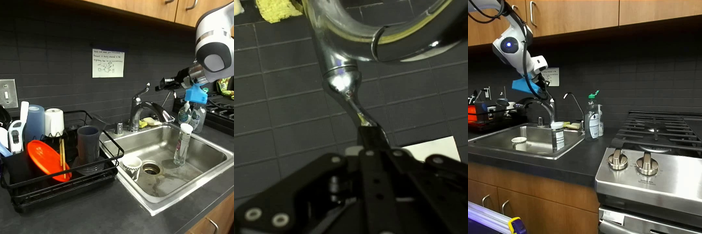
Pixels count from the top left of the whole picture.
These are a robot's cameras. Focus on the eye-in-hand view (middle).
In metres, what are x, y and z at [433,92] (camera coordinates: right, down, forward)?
(0.146, -0.044, 0.442)

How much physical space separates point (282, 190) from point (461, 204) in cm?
6.5

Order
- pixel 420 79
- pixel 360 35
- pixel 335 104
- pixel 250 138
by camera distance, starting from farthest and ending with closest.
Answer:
1. pixel 420 79
2. pixel 335 104
3. pixel 250 138
4. pixel 360 35

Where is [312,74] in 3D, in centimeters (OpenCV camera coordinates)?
(-6.6, -7.4, 40.6)

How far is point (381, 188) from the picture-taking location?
9.3cm

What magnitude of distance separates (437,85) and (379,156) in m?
0.35

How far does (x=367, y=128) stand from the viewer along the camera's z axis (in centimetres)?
16.4

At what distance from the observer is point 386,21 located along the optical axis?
1.477ft

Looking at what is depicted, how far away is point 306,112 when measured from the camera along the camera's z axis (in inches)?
15.43

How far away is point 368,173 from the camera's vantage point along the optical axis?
10.2cm

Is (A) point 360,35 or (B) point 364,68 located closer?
(A) point 360,35

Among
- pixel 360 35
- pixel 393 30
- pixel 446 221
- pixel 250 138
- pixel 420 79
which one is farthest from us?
pixel 420 79

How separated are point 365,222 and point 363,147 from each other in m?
0.06

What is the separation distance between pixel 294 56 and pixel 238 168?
8.15 inches

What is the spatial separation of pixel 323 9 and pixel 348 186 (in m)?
0.21

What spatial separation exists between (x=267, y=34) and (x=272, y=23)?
22mm

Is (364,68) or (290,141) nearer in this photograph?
(290,141)

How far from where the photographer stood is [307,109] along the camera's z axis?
1.291 feet

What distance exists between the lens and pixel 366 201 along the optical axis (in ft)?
0.28

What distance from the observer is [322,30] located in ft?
0.87

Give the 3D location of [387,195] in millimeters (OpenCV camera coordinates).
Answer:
(13, 29, 89)

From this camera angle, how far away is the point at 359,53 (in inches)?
8.92

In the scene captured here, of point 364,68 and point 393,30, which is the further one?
point 364,68
